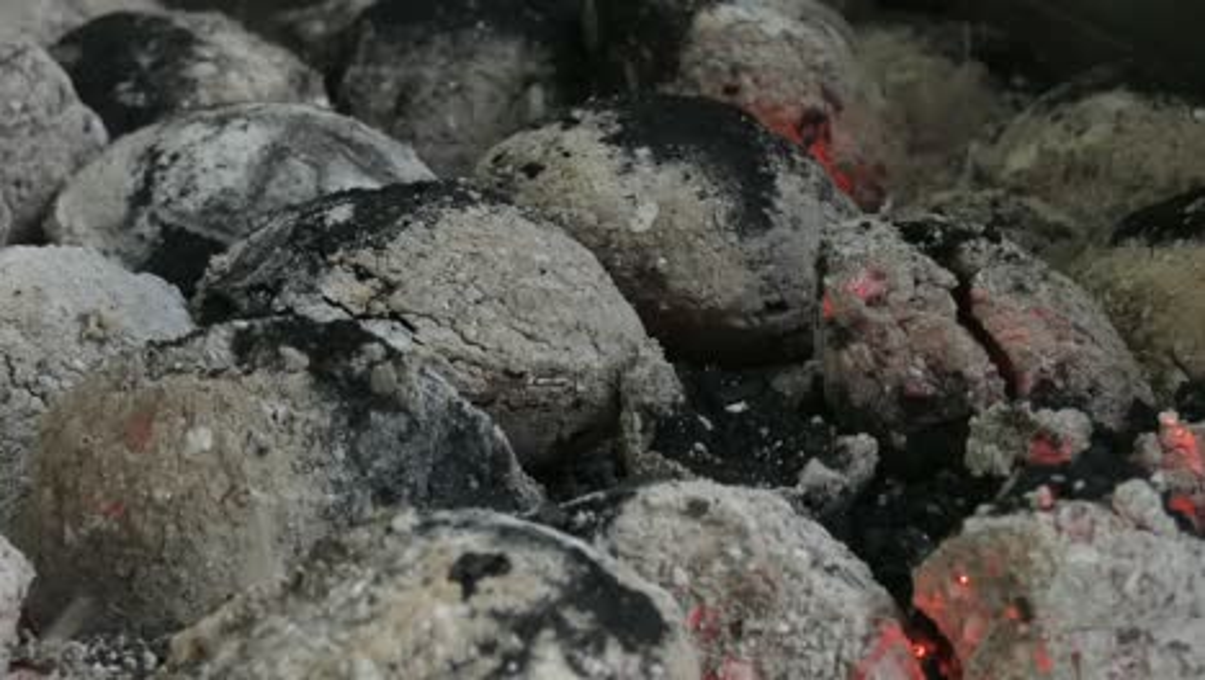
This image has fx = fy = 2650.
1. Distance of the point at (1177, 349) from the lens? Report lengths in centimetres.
33.6
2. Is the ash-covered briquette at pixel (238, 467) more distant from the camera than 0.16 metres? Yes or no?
Yes
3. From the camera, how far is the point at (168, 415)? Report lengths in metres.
0.281
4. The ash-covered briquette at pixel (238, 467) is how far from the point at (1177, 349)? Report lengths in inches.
5.0
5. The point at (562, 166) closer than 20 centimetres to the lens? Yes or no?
No
